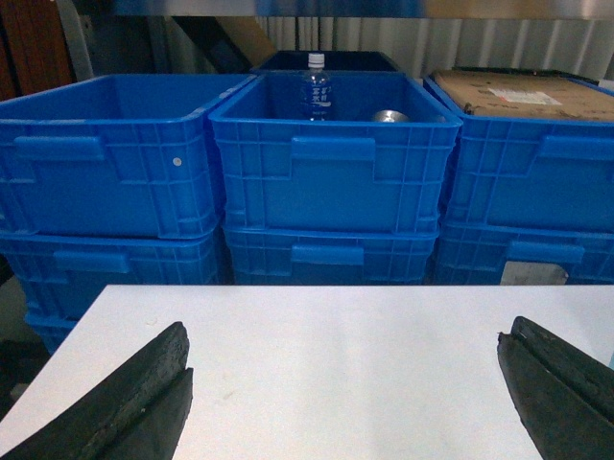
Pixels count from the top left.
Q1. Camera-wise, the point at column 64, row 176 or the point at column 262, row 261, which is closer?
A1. point at column 64, row 176

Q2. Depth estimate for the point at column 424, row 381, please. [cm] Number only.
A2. 39.2

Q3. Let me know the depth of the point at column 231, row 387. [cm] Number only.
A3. 38.5

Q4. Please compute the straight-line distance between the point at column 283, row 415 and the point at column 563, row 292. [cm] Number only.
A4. 40.7

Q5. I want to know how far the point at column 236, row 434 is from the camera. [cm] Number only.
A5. 34.1

